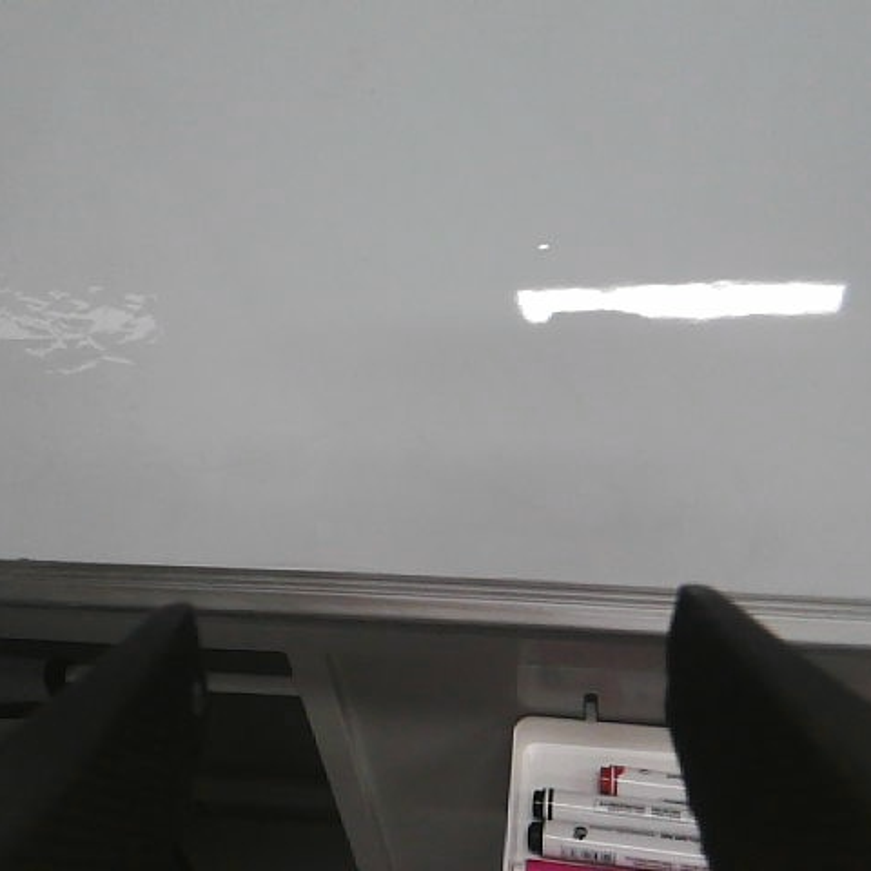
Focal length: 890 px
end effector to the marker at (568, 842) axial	22.7 cm
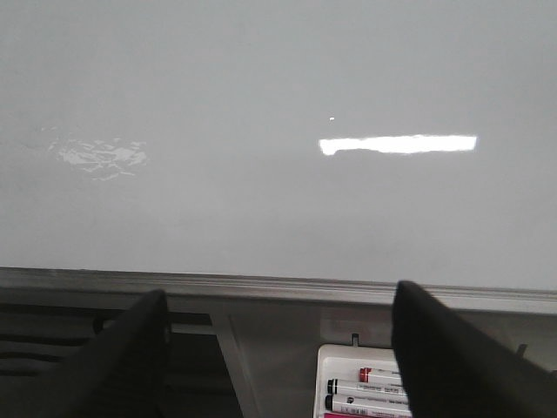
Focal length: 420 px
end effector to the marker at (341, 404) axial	22.7 cm
